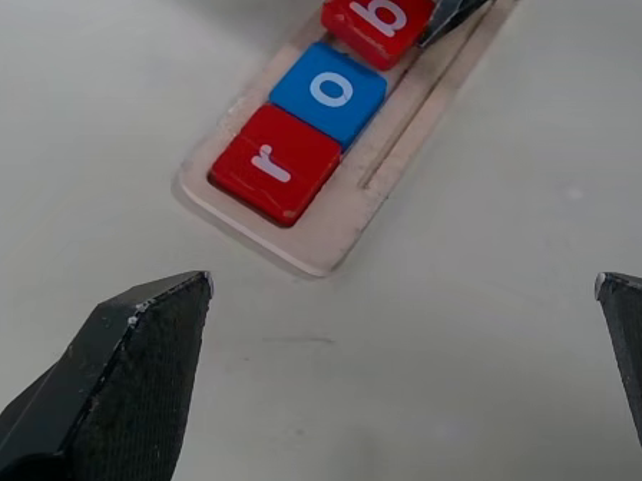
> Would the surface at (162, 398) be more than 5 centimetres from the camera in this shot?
yes
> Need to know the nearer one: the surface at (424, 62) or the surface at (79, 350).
the surface at (79, 350)
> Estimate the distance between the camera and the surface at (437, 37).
around 20.1 centimetres
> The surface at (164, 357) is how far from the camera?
around 8.0 centimetres
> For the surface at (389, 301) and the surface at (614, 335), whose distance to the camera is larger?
the surface at (389, 301)
